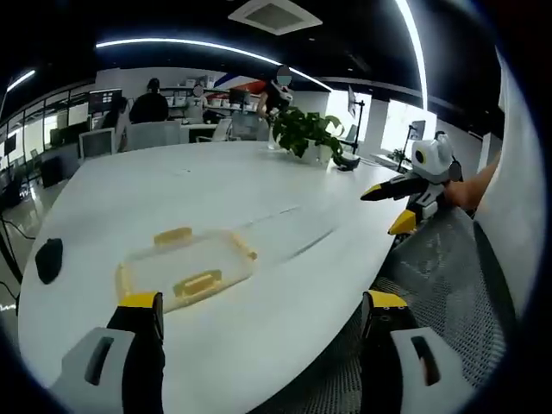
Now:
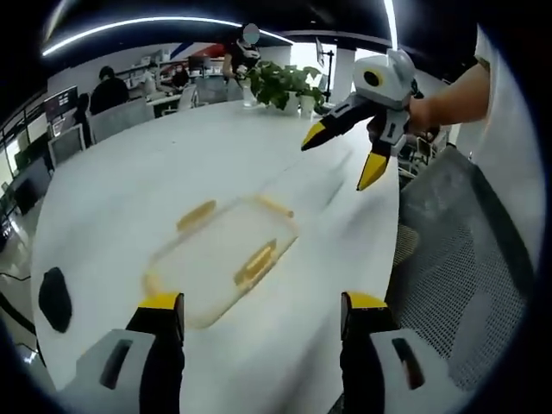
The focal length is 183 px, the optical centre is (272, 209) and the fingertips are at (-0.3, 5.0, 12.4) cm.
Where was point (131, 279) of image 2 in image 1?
[109, 265]
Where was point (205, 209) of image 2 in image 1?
[182, 233]
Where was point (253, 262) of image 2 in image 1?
[191, 282]
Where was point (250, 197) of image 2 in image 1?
[225, 233]
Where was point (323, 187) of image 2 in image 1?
[297, 240]
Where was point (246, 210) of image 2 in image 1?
[216, 243]
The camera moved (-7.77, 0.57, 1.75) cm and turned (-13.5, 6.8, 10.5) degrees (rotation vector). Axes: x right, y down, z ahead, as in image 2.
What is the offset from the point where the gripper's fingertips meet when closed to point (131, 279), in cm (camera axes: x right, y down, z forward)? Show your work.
Same point in image 1: (109, 265)
Lens distortion: too large to triangulate
Estimated depth: about 14.8 cm
Right of the camera: about -15.8 cm
Down from the camera: about 7.9 cm
Offset = (right, down, depth) - fingertips = (-15.8, 7.9, 14.8) - (-0.3, 5.0, 12.4) = (-15.5, 2.9, 2.4) cm
Is that point where the fingertips would close? no
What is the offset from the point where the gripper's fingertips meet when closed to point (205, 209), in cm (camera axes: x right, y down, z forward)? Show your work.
Same point in image 1: (182, 233)
Lens distortion: too large to triangulate
Estimated depth: about 21.1 cm
Right of the camera: about -8.0 cm
Down from the camera: about 0.0 cm
Offset = (right, down, depth) - fingertips = (-8.0, 0.0, 21.1) - (-0.3, 5.0, 12.4) = (-7.7, -5.0, 8.7) cm
Is that point where the fingertips would close? no
